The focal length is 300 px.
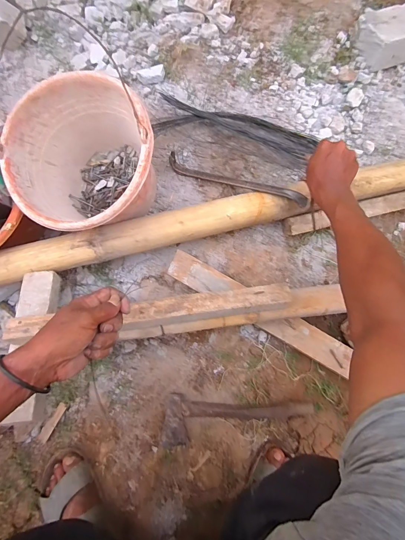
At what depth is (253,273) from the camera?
635mm

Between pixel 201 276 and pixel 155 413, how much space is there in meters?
0.285

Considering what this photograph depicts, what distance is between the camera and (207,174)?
64.5cm

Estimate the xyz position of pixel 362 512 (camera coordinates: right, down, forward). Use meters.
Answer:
(0.097, 0.148, 0.180)

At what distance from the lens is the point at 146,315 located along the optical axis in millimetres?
492

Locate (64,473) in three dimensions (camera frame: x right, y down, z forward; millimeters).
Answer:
(-253, 373, 541)

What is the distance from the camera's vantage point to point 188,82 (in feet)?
2.420

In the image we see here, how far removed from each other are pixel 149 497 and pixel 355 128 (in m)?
0.921

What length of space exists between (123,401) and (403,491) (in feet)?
1.718

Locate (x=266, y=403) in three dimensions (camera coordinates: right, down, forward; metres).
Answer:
(0.129, 0.269, 0.592)

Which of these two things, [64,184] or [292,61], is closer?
[64,184]

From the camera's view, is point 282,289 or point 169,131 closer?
point 282,289

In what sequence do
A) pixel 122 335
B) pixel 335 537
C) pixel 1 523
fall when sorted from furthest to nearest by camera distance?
pixel 1 523, pixel 122 335, pixel 335 537

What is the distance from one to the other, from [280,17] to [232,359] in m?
0.878

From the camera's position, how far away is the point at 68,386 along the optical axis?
2.042 ft

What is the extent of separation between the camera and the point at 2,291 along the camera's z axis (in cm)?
62.5

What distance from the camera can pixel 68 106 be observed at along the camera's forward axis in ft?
1.884

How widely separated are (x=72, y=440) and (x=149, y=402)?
17.0cm

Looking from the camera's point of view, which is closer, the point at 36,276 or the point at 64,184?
the point at 36,276

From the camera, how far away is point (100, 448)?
57.7cm

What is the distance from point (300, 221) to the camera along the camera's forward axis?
0.617 meters

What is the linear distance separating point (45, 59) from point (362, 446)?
3.721ft

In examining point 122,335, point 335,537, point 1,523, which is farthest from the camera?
point 1,523
